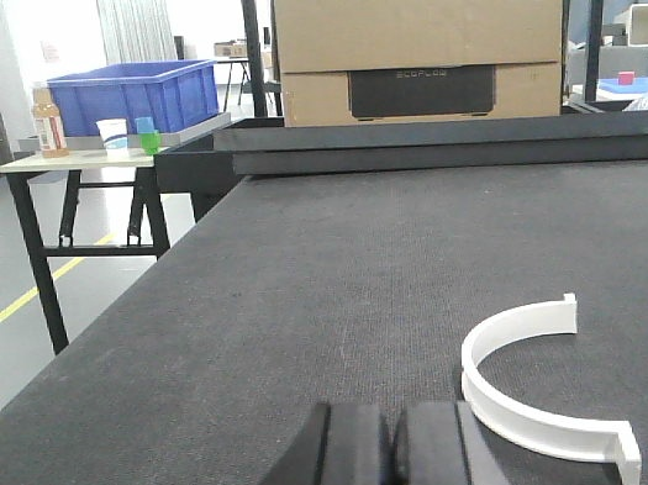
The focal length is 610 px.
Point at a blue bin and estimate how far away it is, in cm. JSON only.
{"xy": [174, 93], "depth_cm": 166.7}
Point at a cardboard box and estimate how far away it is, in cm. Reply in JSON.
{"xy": [327, 36], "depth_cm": 99.9}
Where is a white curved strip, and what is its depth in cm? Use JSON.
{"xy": [574, 438], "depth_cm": 33.8}
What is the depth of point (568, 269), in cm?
59.8
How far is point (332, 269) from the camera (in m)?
0.633
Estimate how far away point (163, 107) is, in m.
1.615
